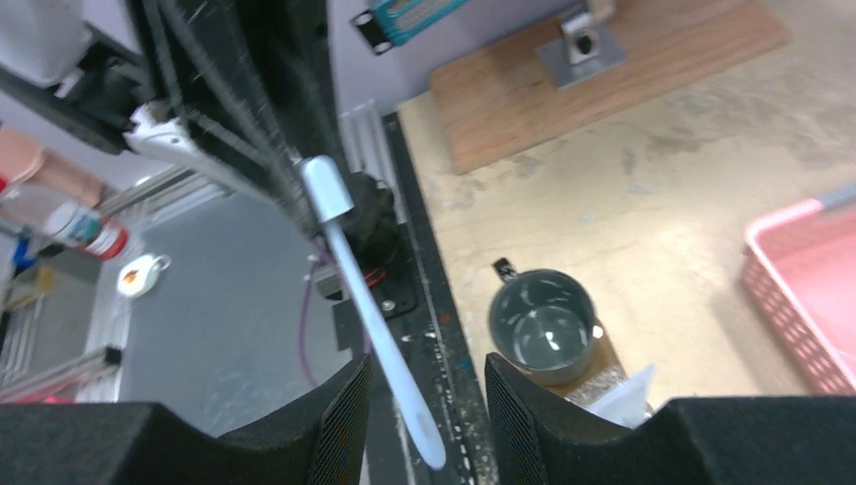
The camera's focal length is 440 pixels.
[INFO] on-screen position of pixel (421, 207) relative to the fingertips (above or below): Above
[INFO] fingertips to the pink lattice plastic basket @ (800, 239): 0.428 m
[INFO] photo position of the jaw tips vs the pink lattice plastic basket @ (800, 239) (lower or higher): Lower
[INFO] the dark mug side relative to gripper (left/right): Right
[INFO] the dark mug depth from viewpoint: 0.454 m
